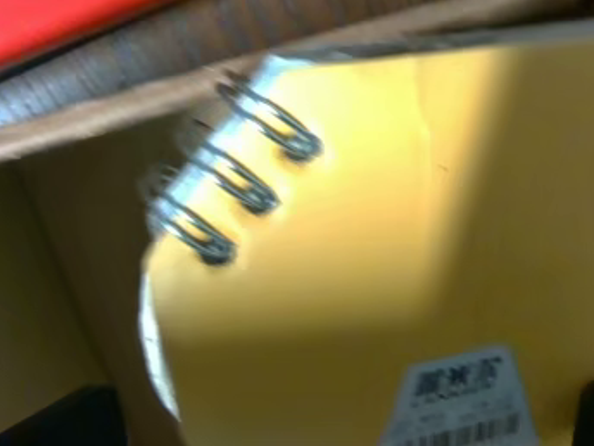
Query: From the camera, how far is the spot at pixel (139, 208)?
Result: Depth: 7.1 inches.
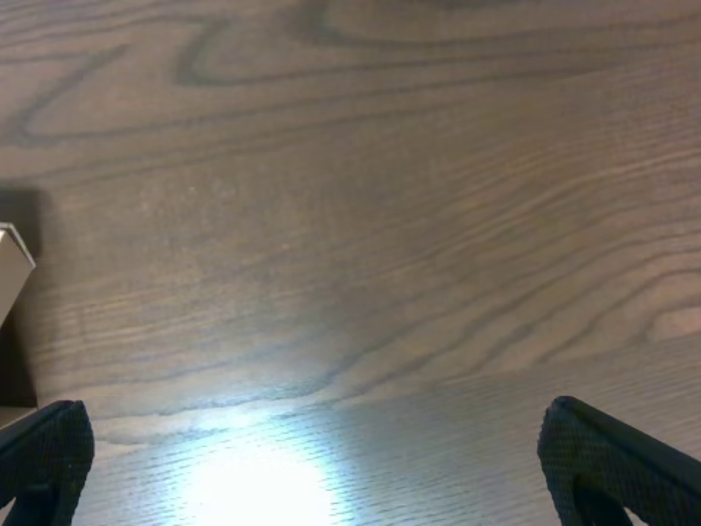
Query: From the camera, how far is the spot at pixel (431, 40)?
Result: Depth: 13.2 inches.
